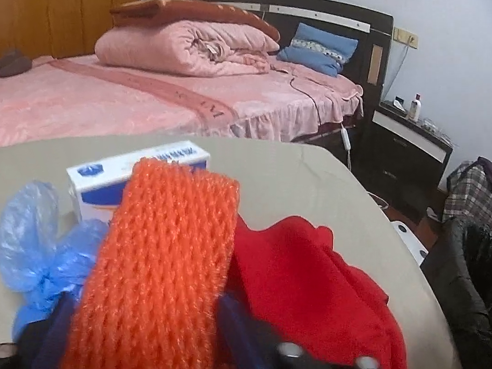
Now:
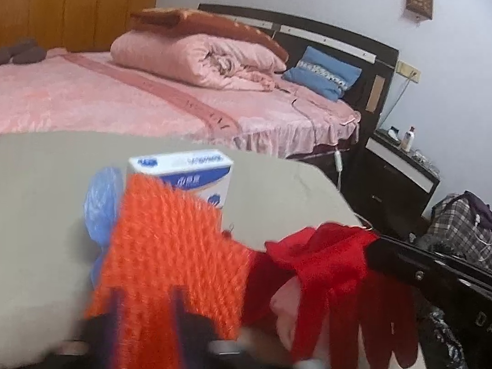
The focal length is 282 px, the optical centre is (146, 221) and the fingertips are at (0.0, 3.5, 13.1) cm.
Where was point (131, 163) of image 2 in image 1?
[69, 175]
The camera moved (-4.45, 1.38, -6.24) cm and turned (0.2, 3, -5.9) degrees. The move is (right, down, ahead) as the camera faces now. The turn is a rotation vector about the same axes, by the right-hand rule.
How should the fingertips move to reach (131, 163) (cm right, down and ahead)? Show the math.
In image 1: (69, 175)
Lens distortion: small
Corrected for the turn = (69, 175) rotated by (-0.2, -3, 5.9) degrees = (58, 167)
Shift in x = 58 - 131 = -73 px
Pixels from centre = 58 - 146 = -88 px
Depth = (focal length · move right - pixels from centre · move ahead) / shift = (282 · (-4.45) - (-88) · (-6.24)) / (-73) = (-1254.9 - 549.12) / (-73) = -1804.02 / (-73) = 24.7 cm
Right of the camera = (x - centre x) · depth / focal length = (131 - 146) · 24.7 / 282 = -1.3 cm
Down from the camera = (y - centre y) · depth / focal length = (163 - 221) · 24.7 / 282 = -5.1 cm
From the fingertips = (right, down, depth) - fingertips = (-1.3, -5.1, 24.7) - (0.0, 3.5, 13.1) = (-1.3, -8.6, 11.6) cm
Would closing now pinch that exact spot? no
